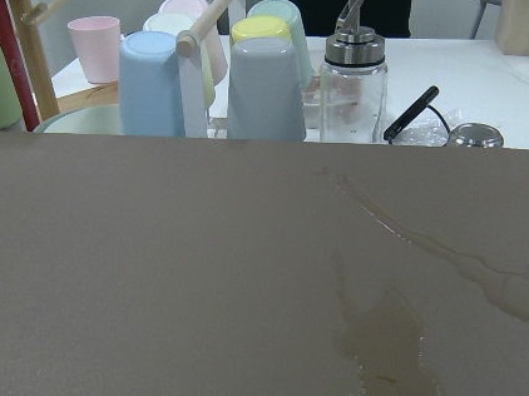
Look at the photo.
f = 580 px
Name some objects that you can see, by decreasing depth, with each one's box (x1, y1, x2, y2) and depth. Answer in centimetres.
- pink plastic cup: [68, 16, 120, 84]; 83.7 cm
- black handle: [384, 85, 439, 142]; 67.7 cm
- round metal lid: [448, 123, 504, 148]; 60.9 cm
- yellow plastic cup: [231, 15, 292, 44]; 54.6 cm
- blue plastic cup: [119, 31, 186, 137]; 50.4 cm
- gray plastic cup: [227, 38, 306, 140]; 49.7 cm
- round metal lid: [325, 26, 385, 66]; 48.3 cm

